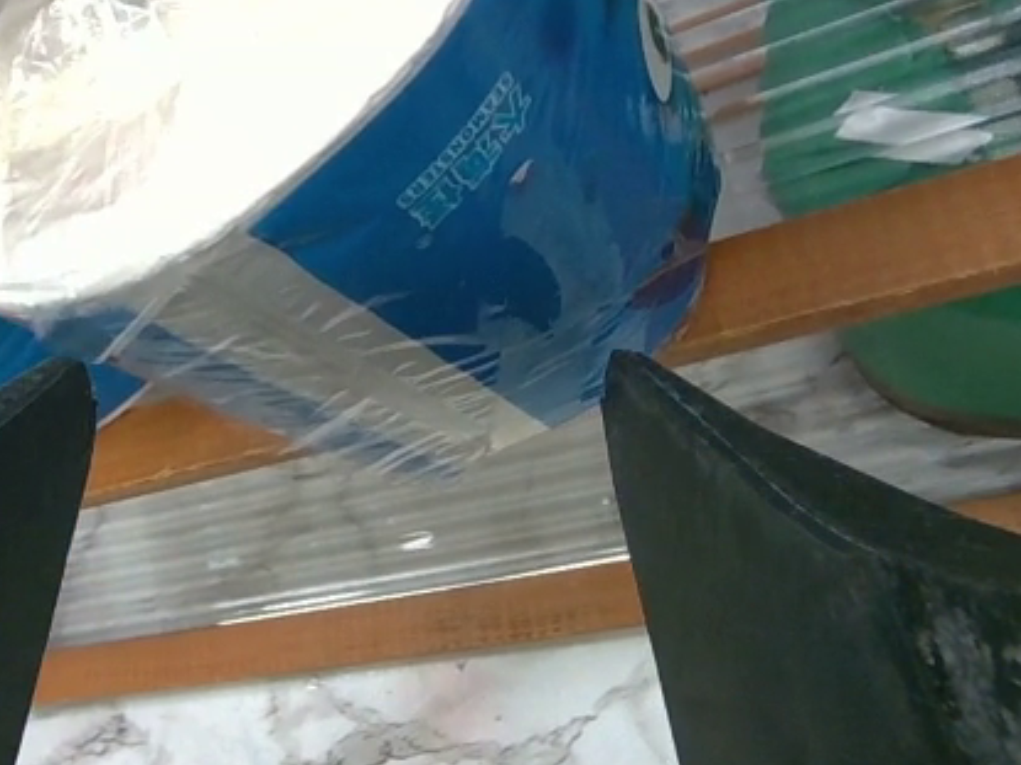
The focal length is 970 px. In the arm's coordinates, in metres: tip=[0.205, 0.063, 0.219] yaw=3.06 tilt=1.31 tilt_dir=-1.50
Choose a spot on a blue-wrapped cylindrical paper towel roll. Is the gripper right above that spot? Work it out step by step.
Blue-wrapped cylindrical paper towel roll: at (281, 99)
Spot straight below the gripper: (343, 381)
Gap right in the image ≈ 0.023 m (measured parallel to the ground, though from here the point appears left of the landing spot)
Gap up in the image ≈ 0.016 m
Image right, in the arm's axes = (cos(yaw), sin(yaw)) = (cos(3.06), sin(3.06)) = (-0.997, 0.082)
Image up, in the arm's axes = (-sin(yaw), cos(yaw)) = (-0.082, -0.997)
Move = gap right × image right + gap up × image up = 0.023 × (-0.997, 0.082) + 0.016 × (-0.082, -0.997) = (-0.024, -0.014) m
New position = tip + move = (0.205, 0.063) + (-0.024, -0.014) = (0.181, 0.049) m
Distance to move = √((-0.024)² + (-0.014)²) = 0.028 m
Lined up (within 0.02 m)? 0.028 ≥ 0.02, so no
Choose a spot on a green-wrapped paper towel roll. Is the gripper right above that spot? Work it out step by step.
Green-wrapped paper towel roll: at (970, 15)
Spot straight below the gripper: (343, 381)
Gap right in the image ≈ 0.102 m
Gap up in the image ≈ 0.076 m
Image right, in the arm's axes = (cos(yaw), sin(yaw)) = (cos(3.06), sin(3.06)) = (-0.997, 0.082)
Image up, in the arm's axes = (-sin(yaw), cos(yaw)) = (-0.082, -0.997)
Move = gap right × image right + gap up × image up = 0.102 × (-0.997, 0.082) + 0.076 × (-0.082, -0.997) = (-0.108, -0.067) m
New position = tip + move = (0.205, 0.063) + (-0.108, -0.067) = (0.097, -0.004) m
Distance to move = √((-0.108)² + (-0.067)²) = 0.127 m
Lined up (within 0.02 m)? 0.127 ≥ 0.02, so no
